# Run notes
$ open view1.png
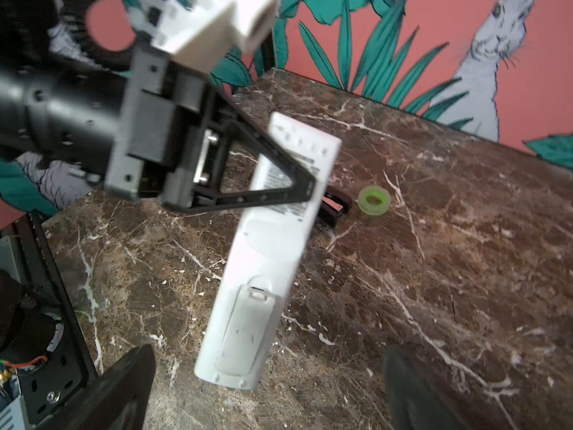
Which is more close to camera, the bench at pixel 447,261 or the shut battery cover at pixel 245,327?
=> The shut battery cover
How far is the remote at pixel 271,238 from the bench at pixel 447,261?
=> 31.3 cm
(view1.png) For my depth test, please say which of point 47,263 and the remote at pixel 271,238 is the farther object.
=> Point 47,263
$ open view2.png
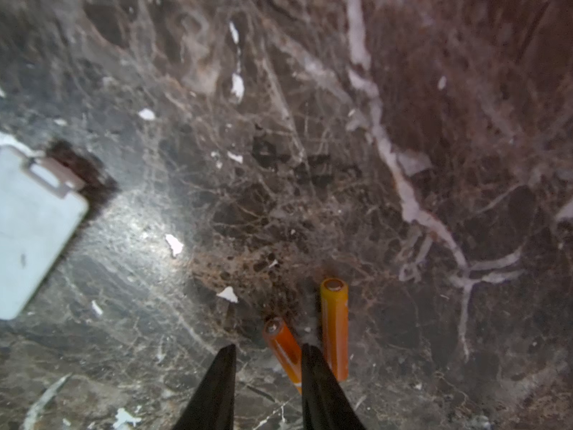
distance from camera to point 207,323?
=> 9.7 cm
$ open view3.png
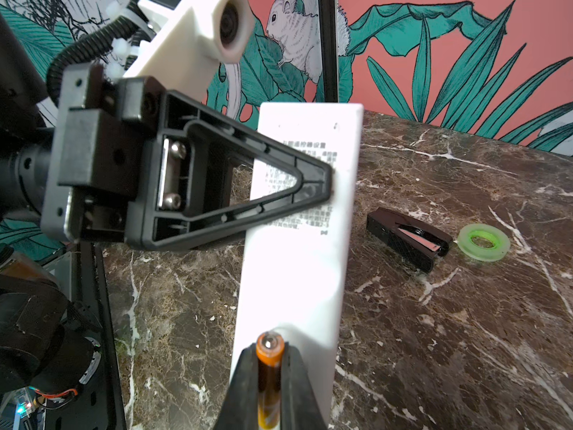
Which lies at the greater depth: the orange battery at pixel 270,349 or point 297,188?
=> Point 297,188
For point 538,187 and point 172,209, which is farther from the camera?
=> Point 538,187
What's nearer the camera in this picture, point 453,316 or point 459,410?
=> Point 459,410
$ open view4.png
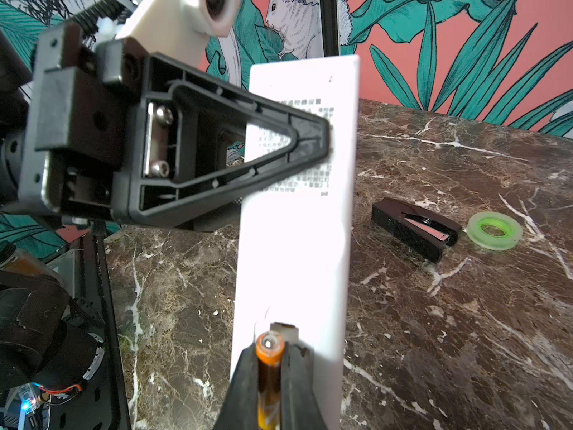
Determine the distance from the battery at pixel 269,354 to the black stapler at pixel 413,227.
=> 29.4 cm
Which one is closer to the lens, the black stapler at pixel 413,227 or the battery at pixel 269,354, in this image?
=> The battery
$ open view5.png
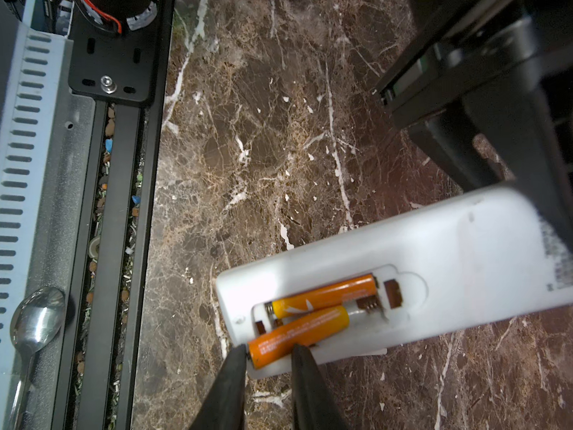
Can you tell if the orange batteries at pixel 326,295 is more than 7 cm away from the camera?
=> Yes
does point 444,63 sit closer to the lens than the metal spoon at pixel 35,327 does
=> Yes
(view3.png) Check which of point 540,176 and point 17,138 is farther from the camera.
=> Point 540,176
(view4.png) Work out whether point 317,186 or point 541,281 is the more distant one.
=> Point 541,281
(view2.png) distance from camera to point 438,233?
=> 10.3 cm
